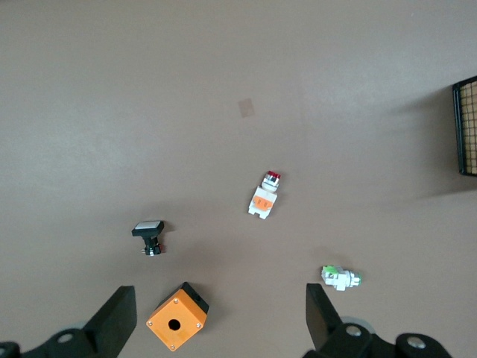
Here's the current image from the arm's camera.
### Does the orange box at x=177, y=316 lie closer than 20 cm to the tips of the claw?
No.

